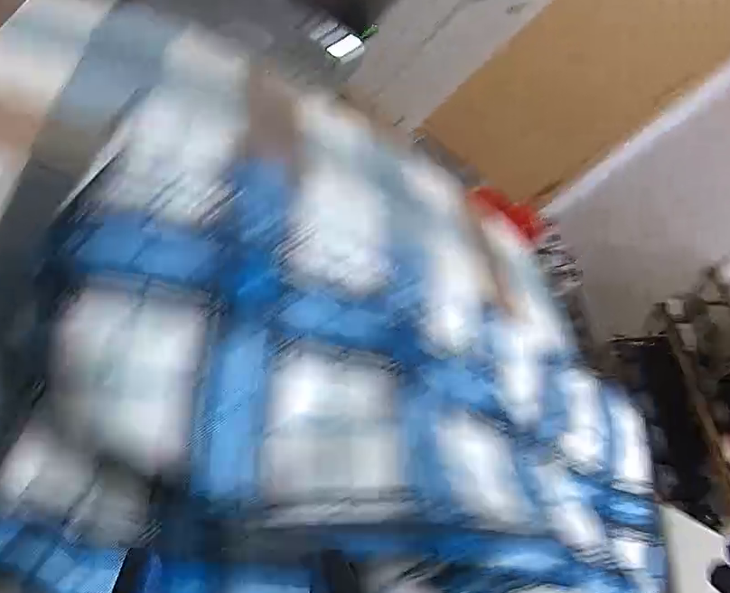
1. Estimate the camera's range to point <632, 211>.
2.10 m.
2. What's the z-distance of point <636, 279> from the camera?
1.97 m.
3. which one closer to camera, point <701, 261> or point <412, 111>?
Point <412, 111>.
4. does point <606, 120> exceed 1 m in distance from the camera
Yes.
5. Can you tell how far point <676, 145> is from the camera?
2.01 m.
6. Estimate the camera's range to point <322, 51>.
1.07 m.
7. Estimate the true distance between point <632, 211> and point <412, 111>.
1.16 m.
